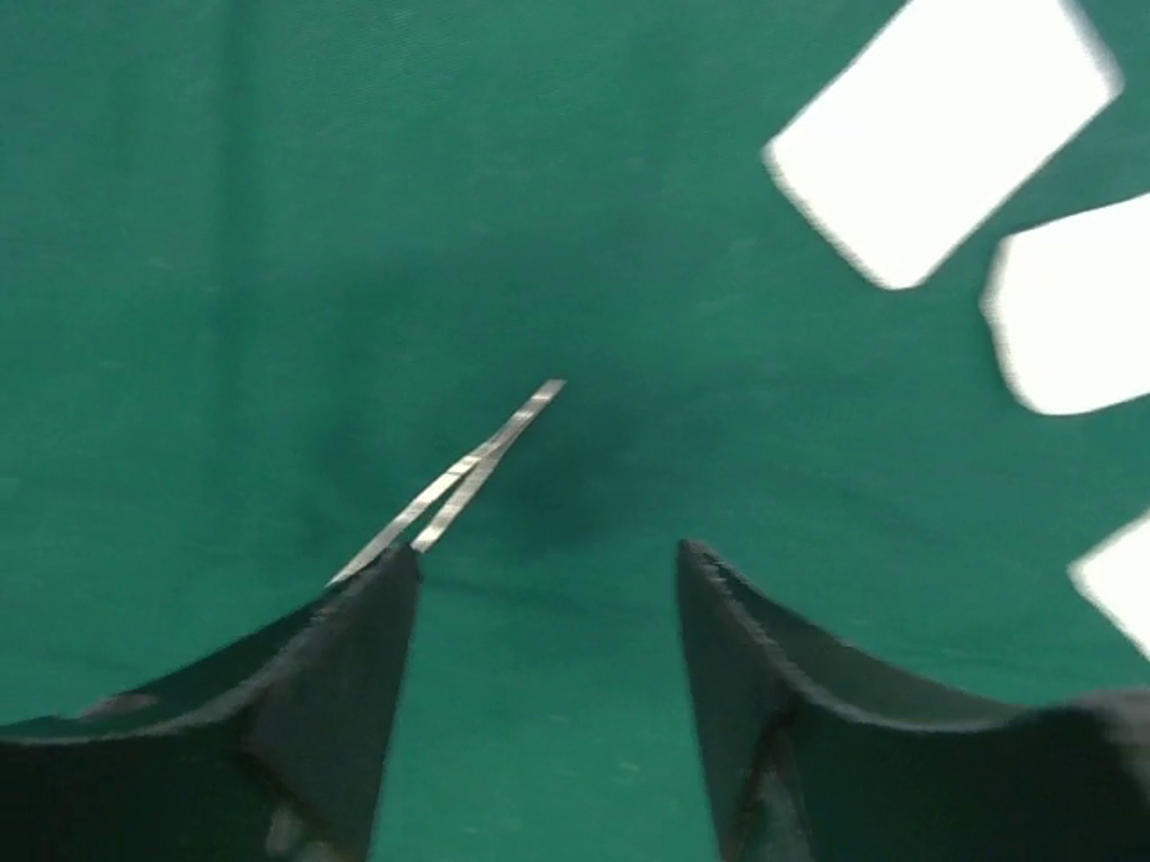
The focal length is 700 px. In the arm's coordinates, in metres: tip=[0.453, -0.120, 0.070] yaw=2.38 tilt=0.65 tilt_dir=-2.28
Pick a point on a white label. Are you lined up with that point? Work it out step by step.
White label: at (967, 90)
Where the gripper would land if it went straight down: (561, 490)
Gap right in the picture ≈ 0.100 m
Gap up in the picture ≈ 0.105 m
Picture right, in the arm's axes = (cos(yaw), sin(yaw)) = (cos(2.38), sin(2.38)) = (-0.724, 0.690)
Picture up, in the arm's axes = (-sin(yaw), cos(yaw)) = (-0.690, -0.724)
Move = gap right × picture right + gap up × picture up = 0.100 × (-0.724, 0.690) + 0.105 × (-0.690, -0.724) = (-0.145, -0.007) m
Goal = tip + move = (0.453, -0.120) + (-0.145, -0.007) = (0.308, -0.127) m
Length of the move = √((-0.145)² + (-0.007)²) = 0.145 m
Lined up (within 0.02 m)? 0.145 ≥ 0.02, so no
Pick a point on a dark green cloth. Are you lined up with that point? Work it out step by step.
Dark green cloth: at (309, 234)
Where the gripper would land if it went straight down: (561, 490)
Gap right in the picture ≈ -0.066 m
Gap up in the picture ≈ 0.069 m
Picture right, in the arm's axes = (cos(yaw), sin(yaw)) = (cos(2.38), sin(2.38)) = (-0.724, 0.690)
Picture up, in the arm's axes = (-sin(yaw), cos(yaw)) = (-0.690, -0.724)
Move = gap right × picture right + gap up × picture up = -0.066 × (-0.724, 0.690) + 0.069 × (-0.690, -0.724) = (0.000, -0.095) m
Goal = tip + move = (0.453, -0.120) + (0.000, -0.095) = (0.453, -0.215) m
Length of the move = √(0.000² + (-0.095)²) = 0.095 m
Lined up (within 0.02 m)? 0.095 ≥ 0.02, so no
